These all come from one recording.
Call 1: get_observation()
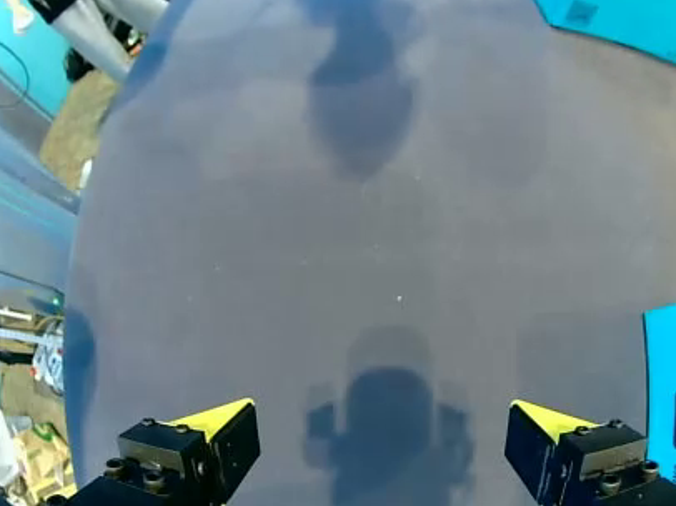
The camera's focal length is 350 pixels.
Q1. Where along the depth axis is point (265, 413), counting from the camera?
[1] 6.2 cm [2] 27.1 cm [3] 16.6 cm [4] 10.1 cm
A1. 2

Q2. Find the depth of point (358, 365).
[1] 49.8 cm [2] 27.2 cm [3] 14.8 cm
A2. 2

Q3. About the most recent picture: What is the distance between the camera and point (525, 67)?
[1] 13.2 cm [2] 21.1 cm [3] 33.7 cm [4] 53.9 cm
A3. 3

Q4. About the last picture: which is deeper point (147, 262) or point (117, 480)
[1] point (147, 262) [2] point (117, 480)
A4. 1

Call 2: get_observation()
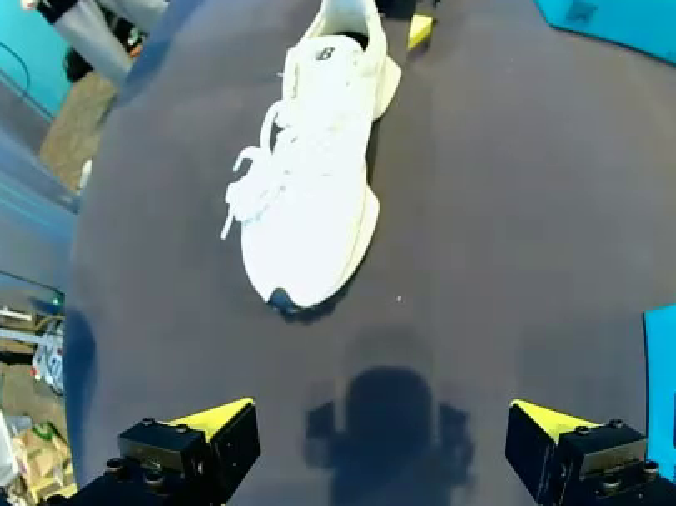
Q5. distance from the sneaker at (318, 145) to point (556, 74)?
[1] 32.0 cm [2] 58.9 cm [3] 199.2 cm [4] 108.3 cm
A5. 1

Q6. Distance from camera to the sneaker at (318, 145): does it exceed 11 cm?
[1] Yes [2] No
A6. 1

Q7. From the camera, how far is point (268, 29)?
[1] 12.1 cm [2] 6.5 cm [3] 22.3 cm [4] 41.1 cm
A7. 4

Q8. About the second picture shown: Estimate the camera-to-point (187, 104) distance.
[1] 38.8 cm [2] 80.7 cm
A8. 1

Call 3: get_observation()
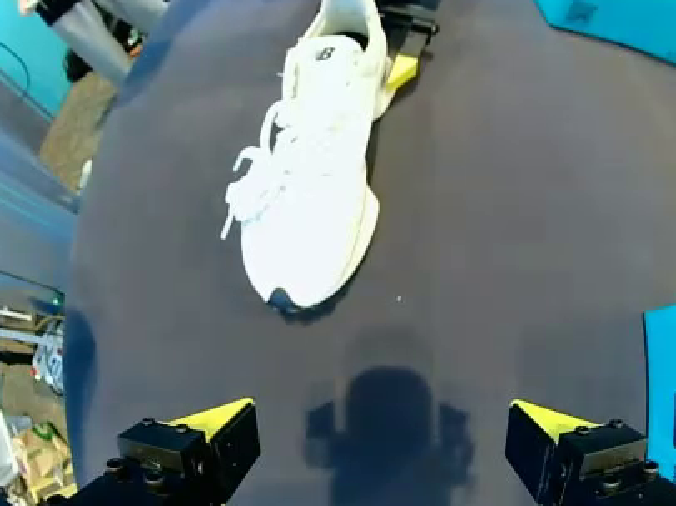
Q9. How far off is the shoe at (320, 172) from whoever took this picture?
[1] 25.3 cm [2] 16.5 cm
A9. 1

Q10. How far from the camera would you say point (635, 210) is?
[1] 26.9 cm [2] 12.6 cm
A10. 1

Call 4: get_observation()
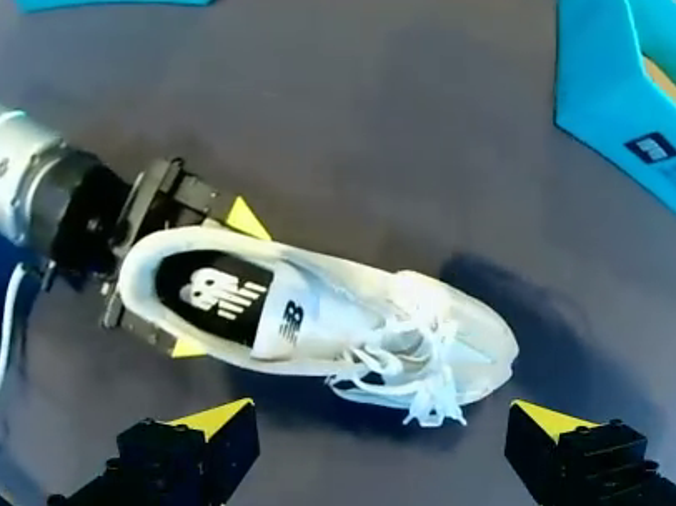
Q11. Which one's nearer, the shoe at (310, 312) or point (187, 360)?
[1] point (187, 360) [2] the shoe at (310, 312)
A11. 2

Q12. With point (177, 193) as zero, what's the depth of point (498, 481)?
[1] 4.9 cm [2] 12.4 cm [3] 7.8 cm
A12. 1

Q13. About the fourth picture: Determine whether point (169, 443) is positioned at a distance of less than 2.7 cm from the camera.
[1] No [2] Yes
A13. 1

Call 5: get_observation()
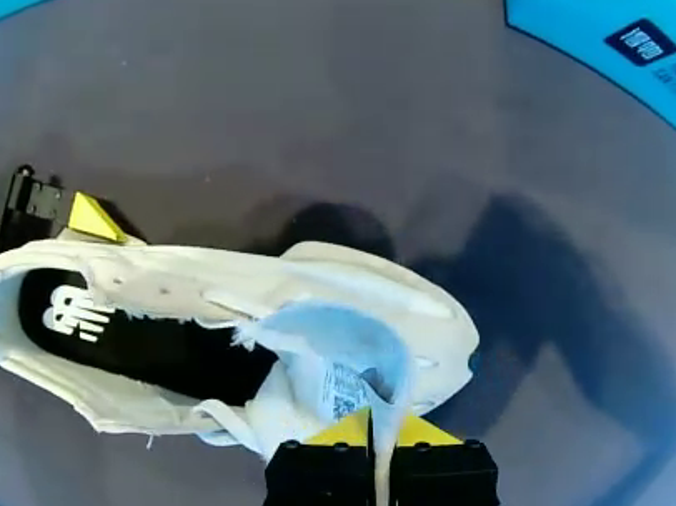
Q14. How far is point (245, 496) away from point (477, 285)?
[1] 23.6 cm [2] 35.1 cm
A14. 1

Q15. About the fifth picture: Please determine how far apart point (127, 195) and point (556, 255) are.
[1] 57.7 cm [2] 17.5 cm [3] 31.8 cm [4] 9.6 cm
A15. 3

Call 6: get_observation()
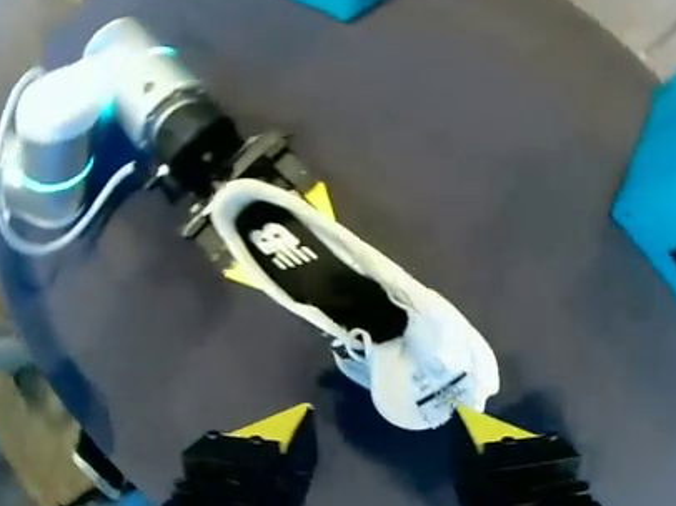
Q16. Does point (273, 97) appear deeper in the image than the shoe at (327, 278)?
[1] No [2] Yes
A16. 2

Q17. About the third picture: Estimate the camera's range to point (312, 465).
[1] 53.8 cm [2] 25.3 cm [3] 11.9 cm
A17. 2

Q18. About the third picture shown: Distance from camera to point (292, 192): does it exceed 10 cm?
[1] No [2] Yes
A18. 2

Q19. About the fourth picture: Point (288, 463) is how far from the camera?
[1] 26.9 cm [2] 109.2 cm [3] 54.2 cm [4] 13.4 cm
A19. 1

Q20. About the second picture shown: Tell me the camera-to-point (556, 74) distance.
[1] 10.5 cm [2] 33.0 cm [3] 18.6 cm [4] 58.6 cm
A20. 2

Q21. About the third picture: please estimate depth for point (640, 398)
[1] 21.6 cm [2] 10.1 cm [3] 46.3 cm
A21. 1

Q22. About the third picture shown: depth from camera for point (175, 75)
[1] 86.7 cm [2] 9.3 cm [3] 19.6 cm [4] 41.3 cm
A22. 4

